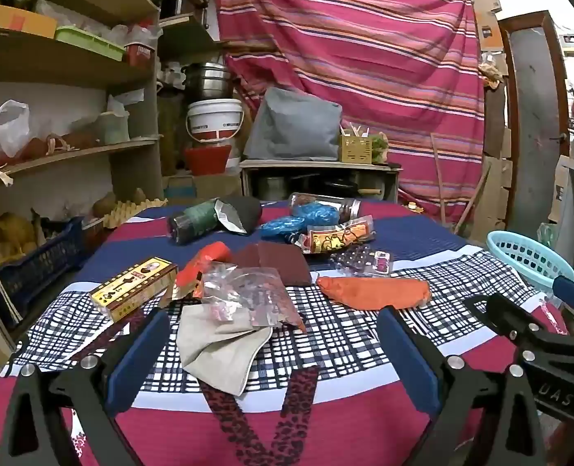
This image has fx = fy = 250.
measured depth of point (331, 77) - 1.29 meters.
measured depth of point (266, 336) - 0.21 meters.
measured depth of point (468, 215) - 1.61 meters.
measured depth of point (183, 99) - 1.16 meters.
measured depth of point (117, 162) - 0.92 meters.
